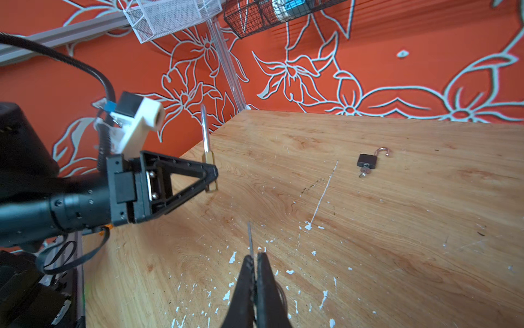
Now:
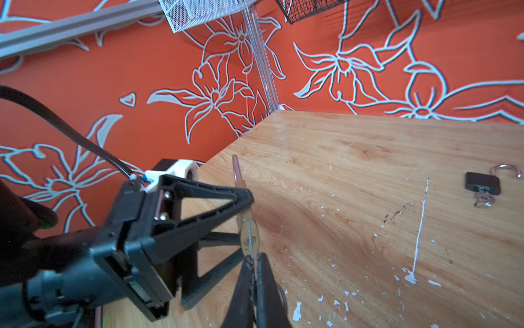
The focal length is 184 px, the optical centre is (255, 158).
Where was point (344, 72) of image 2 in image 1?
[292, 77]
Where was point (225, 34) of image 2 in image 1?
[191, 42]
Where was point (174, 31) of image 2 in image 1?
[142, 42]
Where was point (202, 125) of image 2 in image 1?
[173, 124]
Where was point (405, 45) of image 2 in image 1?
[331, 57]
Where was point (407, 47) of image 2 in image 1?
[333, 58]
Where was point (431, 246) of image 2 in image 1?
[326, 205]
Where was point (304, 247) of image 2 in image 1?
[245, 216]
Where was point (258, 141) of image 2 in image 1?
[224, 137]
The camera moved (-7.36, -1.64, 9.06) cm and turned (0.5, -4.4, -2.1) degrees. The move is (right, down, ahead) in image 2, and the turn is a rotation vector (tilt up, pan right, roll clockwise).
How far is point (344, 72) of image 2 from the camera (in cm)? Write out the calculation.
Same point in image 1: (292, 77)
Lens distortion: small, but non-square pixels can throw off triangulation
Depth ≈ 54.0 cm
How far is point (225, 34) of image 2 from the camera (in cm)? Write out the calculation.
Same point in image 1: (191, 42)
Lens distortion: small, but non-square pixels can throw off triangulation
Depth ≈ 63.9 cm
